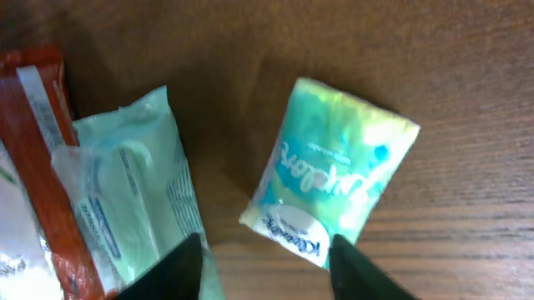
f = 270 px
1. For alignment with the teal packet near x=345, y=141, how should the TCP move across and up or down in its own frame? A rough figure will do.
31 millimeters to the right, 30 millimeters up
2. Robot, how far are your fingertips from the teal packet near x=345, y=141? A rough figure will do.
50 millimeters
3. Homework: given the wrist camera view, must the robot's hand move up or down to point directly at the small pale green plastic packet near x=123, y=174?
up
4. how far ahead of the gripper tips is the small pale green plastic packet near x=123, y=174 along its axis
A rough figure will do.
32 millimeters
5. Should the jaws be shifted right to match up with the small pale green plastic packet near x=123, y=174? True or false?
false
